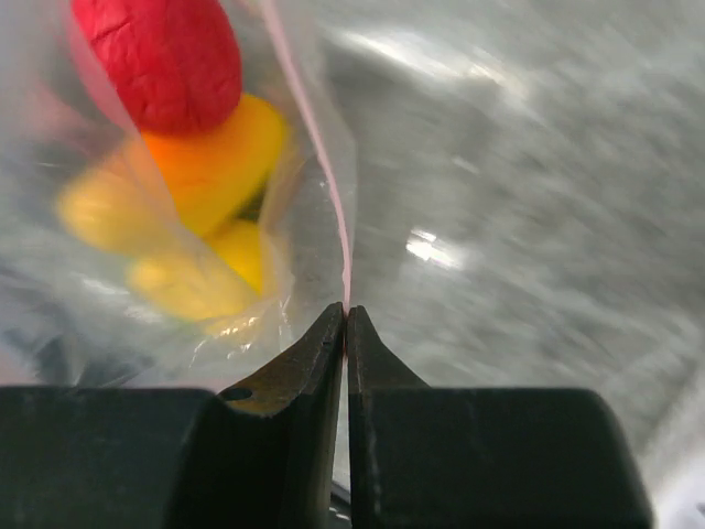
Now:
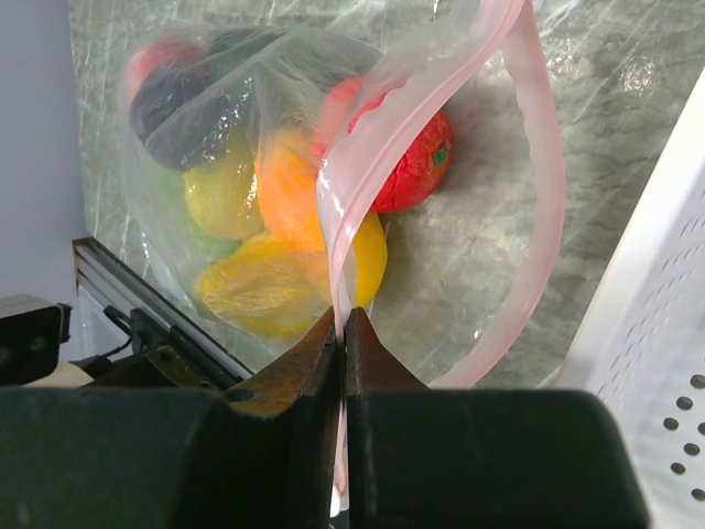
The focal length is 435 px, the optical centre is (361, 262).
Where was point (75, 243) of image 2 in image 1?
out of view
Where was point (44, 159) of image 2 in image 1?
out of view
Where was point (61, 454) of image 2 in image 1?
on the gripper
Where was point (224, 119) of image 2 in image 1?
moved
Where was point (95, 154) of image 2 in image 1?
out of view
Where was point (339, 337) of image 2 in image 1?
on the gripper
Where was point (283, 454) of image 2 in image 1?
on the gripper
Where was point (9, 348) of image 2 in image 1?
out of view
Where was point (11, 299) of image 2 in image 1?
out of view
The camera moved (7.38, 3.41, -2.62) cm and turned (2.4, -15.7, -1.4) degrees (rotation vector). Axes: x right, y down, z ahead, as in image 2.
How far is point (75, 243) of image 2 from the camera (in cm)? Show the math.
Same point in image 1: out of view, so can't triangulate
Depth by eye ≈ 63.5 cm
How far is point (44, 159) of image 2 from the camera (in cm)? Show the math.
Same point in image 1: out of view, so can't triangulate
Depth by eye ≈ 56.9 cm
